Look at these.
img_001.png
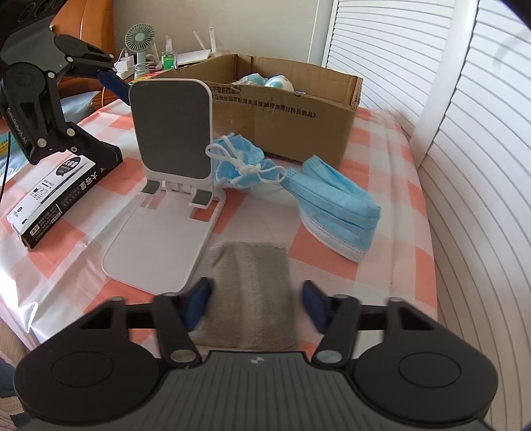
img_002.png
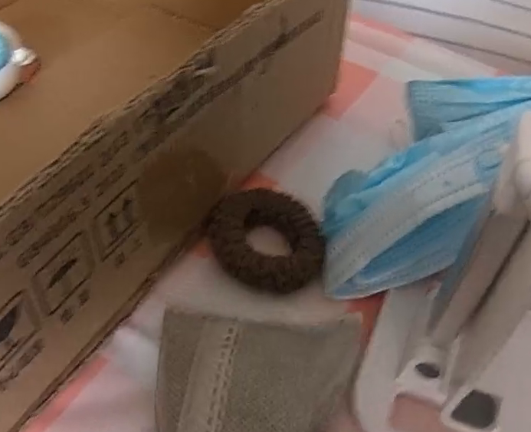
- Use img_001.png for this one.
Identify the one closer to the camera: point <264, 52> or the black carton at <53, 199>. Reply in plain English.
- Looking at point <264, 52> and the black carton at <53, 199>, what sits nearer the lens is the black carton at <53, 199>.
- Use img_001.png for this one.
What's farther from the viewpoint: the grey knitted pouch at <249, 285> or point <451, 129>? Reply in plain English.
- In terms of distance to the camera, between the grey knitted pouch at <249, 285> and point <451, 129> the larger belongs to point <451, 129>.
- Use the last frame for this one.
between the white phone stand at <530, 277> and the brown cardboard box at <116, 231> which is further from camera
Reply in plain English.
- Of the white phone stand at <530, 277> and the brown cardboard box at <116, 231>, the one farther from the camera is the brown cardboard box.
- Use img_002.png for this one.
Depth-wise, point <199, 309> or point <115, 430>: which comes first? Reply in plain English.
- Looking at point <199, 309> and point <115, 430>, what sits nearer the lens is point <115, 430>.
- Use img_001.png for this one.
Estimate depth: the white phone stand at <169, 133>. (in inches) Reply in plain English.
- The distance between the lens and the white phone stand at <169, 133> is 6.3 inches.
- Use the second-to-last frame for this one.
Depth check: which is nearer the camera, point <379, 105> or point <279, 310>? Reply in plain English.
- In the depth comparison of point <379, 105> and point <279, 310>, the closer one is point <279, 310>.
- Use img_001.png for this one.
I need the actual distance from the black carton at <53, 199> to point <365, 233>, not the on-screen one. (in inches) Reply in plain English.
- The black carton at <53, 199> and point <365, 233> sit about 11.1 inches from each other.
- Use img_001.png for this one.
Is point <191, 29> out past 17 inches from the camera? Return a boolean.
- true
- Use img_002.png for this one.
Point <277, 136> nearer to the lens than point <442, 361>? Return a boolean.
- false
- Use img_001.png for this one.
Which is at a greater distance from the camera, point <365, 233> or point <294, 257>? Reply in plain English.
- When point <365, 233> and point <294, 257> are compared by camera distance, the farther is point <294, 257>.
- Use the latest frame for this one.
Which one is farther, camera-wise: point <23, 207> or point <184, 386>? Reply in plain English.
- Of point <23, 207> and point <184, 386>, the one farther from the camera is point <184, 386>.
